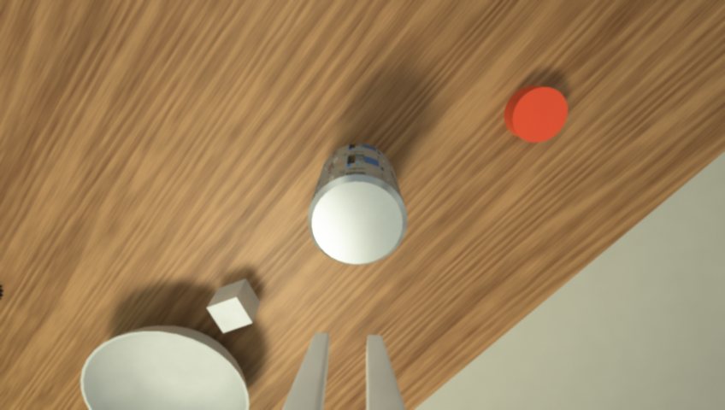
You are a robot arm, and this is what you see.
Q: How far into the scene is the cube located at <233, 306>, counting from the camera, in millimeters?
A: It's roughly 390 mm from the lens.
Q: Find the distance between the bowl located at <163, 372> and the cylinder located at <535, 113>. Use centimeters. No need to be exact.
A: Roughly 51 cm.
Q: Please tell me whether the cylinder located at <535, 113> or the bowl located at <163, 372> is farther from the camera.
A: That's the bowl.
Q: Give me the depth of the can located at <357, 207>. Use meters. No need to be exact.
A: Its depth is about 0.27 m.
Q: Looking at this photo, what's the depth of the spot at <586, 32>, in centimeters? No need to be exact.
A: About 33 cm.
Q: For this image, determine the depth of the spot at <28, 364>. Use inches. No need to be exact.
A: The spot at <28, 364> sits about 18 in away.
